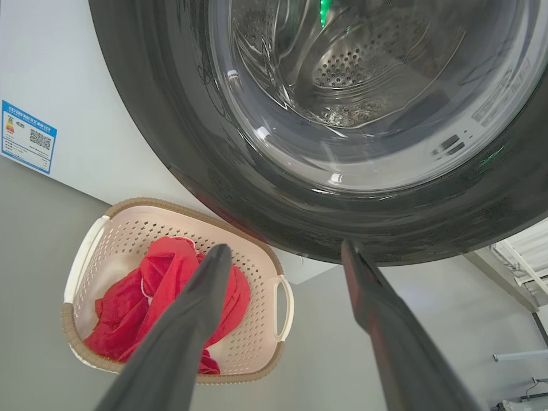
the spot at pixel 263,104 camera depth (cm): 33
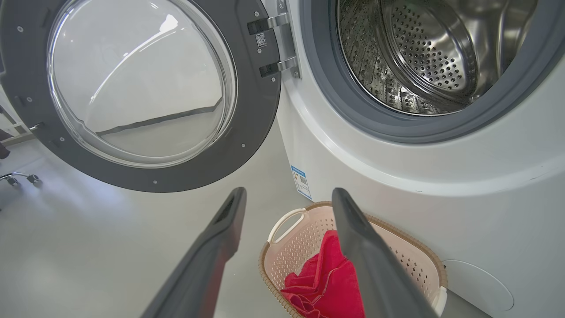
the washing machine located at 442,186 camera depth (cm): 30
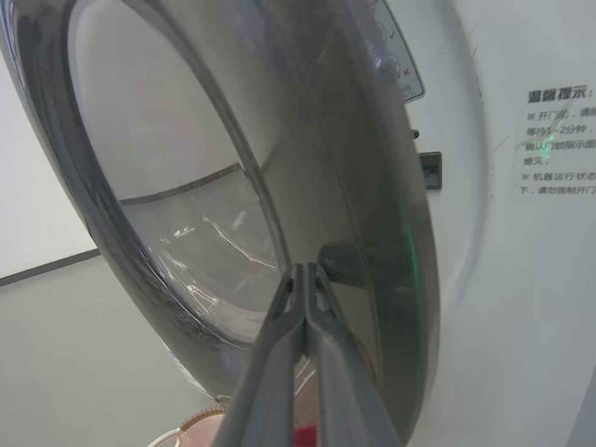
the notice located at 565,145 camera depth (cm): 12
